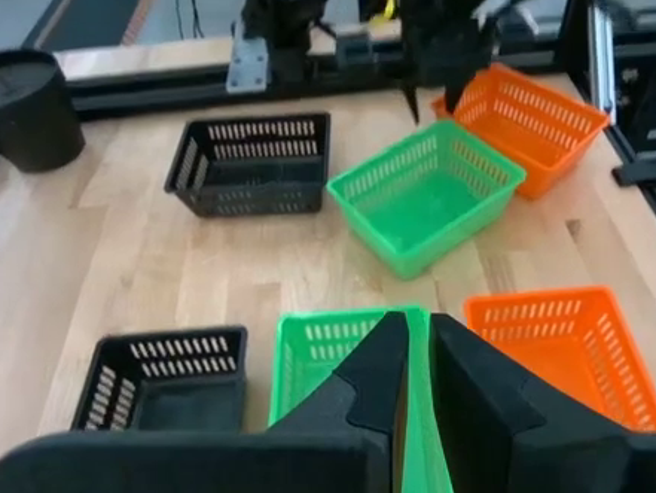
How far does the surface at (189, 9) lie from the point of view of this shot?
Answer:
99.6 in
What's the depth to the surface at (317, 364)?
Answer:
15.5 in
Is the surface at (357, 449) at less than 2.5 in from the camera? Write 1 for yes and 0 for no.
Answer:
1
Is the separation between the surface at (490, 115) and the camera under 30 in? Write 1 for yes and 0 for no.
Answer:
1
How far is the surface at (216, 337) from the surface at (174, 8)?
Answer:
104.0 in
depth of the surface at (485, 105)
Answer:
21.9 in
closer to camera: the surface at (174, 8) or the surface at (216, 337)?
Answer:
the surface at (216, 337)
